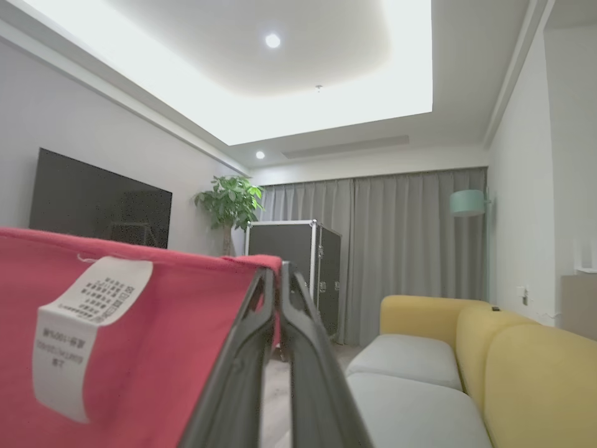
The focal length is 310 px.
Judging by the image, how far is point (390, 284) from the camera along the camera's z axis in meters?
3.506

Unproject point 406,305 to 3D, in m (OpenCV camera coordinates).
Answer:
(0.924, 0.700, 2.653)

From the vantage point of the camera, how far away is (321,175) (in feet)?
13.246

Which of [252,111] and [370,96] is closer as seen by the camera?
[370,96]

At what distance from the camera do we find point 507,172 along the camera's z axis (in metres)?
2.496

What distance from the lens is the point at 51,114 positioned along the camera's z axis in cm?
213.1

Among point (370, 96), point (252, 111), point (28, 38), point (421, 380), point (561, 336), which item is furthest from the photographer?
point (252, 111)

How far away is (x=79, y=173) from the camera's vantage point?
7.251ft

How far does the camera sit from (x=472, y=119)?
2974mm

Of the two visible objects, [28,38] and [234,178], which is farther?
[234,178]

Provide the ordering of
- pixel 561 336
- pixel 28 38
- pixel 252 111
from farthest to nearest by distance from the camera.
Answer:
pixel 252 111 → pixel 28 38 → pixel 561 336

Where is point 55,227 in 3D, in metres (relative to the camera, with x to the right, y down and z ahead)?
(-1.697, 0.018, 2.000)

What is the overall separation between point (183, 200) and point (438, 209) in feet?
9.132

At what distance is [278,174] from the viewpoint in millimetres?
4274

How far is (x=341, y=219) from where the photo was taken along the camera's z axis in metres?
3.874

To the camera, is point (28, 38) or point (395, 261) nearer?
point (28, 38)

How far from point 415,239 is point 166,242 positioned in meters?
2.664

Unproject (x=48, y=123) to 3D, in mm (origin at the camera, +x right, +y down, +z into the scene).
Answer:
(-1807, -733, 2102)

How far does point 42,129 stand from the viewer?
2.069 metres

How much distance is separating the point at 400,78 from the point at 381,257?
1842 mm

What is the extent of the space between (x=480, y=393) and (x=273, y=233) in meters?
1.983

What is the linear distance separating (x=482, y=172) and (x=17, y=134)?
13.462 ft

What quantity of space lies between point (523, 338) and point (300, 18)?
2.209 metres
